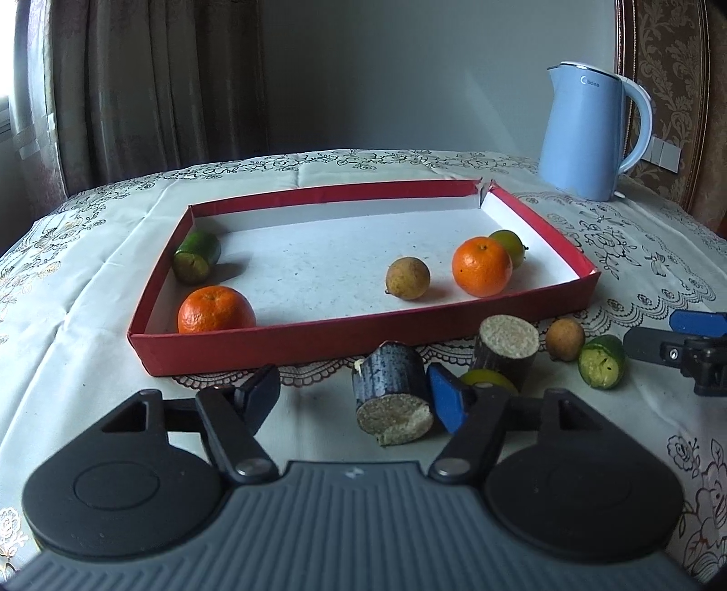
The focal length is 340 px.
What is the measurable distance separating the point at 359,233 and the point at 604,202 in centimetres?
45.5

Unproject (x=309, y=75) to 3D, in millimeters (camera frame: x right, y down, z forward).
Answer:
(-161, -761, 1035)

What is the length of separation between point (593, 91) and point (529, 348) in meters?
0.499

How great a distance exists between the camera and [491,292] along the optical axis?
0.220m

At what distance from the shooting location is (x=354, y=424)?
15.5 centimetres

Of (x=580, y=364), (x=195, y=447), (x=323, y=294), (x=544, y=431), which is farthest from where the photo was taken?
(x=323, y=294)

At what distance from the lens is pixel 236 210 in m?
0.308

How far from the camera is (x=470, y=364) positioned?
171 mm

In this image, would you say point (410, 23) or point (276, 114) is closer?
point (410, 23)

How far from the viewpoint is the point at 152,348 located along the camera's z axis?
15.5 centimetres

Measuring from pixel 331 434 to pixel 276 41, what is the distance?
1.313m

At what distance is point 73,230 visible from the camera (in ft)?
1.158

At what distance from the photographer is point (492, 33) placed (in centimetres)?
77.5

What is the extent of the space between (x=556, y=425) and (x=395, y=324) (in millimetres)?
112

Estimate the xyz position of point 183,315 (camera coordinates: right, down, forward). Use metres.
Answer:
(-0.093, 0.015, 0.168)

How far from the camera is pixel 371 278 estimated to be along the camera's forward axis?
25.1 cm

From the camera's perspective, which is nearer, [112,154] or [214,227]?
[214,227]

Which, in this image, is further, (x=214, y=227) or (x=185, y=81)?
(x=185, y=81)

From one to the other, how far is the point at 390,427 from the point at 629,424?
0.146 metres

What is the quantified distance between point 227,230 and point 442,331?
0.748 ft

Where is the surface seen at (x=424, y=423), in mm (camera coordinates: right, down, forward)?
(29, 56, 131)

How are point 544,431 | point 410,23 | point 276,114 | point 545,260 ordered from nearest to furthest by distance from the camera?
point 544,431, point 545,260, point 410,23, point 276,114

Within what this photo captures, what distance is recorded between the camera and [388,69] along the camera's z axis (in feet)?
3.128
